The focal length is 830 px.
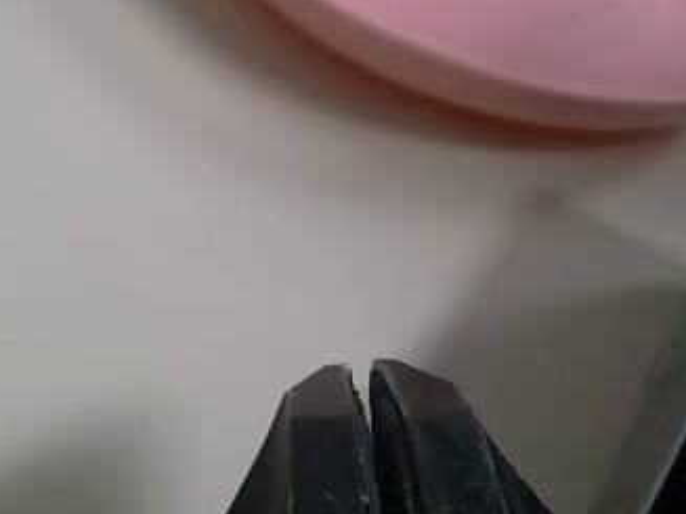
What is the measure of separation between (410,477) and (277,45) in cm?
15.1

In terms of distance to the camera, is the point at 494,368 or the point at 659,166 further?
the point at 659,166

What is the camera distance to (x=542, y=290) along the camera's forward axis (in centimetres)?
17.4

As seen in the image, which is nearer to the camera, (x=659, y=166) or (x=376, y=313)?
(x=376, y=313)

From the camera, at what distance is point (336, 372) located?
0.309 ft

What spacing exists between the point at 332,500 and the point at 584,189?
0.146 m

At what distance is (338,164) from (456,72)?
0.031 meters

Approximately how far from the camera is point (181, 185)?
169mm

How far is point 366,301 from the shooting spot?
0.162m

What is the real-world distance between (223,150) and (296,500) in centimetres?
12.1

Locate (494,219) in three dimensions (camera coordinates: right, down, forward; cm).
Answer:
(3.3, -0.8, 18.4)

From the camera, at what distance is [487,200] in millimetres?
187

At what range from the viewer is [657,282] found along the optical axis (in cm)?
18.3

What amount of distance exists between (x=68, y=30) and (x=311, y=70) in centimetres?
5.7

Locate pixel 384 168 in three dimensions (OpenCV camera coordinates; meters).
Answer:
(0.009, -0.019, 0.186)

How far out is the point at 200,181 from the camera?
0.172 metres

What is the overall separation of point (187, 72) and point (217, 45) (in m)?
0.013

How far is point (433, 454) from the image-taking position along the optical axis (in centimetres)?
7.3

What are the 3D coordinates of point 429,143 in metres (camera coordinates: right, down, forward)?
(0.019, -0.026, 0.194)

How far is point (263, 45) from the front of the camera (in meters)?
0.202
